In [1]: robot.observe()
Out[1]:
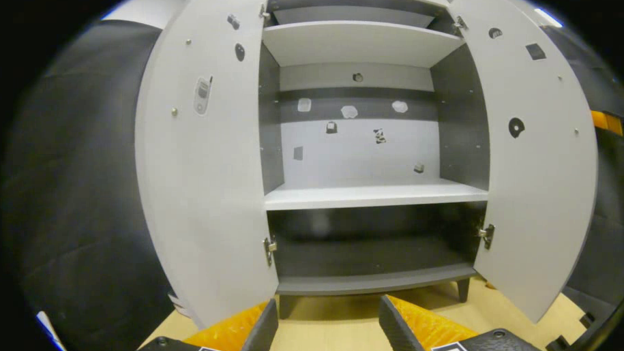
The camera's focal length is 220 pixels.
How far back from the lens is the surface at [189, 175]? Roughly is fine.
About 178 millimeters from the camera.
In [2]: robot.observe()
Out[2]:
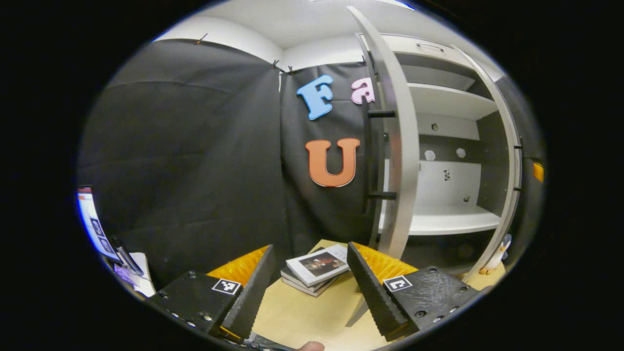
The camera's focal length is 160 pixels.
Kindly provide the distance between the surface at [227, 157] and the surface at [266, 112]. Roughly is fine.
Roughly 388 millimeters in a straight line.
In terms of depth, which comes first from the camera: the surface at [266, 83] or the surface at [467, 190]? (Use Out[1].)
The surface at [467, 190] is in front.
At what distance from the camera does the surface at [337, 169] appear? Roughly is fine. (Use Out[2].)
903 millimeters.
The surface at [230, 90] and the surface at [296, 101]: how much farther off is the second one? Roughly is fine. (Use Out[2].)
By about 328 millimeters.
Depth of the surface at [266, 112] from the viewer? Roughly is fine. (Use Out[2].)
It's roughly 812 millimeters from the lens.
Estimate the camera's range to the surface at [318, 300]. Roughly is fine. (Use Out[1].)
458 millimeters from the camera.
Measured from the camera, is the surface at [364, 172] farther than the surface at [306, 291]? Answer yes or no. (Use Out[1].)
yes
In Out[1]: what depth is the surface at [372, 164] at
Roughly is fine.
623 millimeters or so.
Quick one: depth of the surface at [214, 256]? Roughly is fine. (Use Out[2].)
Close to 576 millimeters.
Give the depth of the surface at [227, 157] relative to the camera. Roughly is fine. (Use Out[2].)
659 millimeters, roughly.
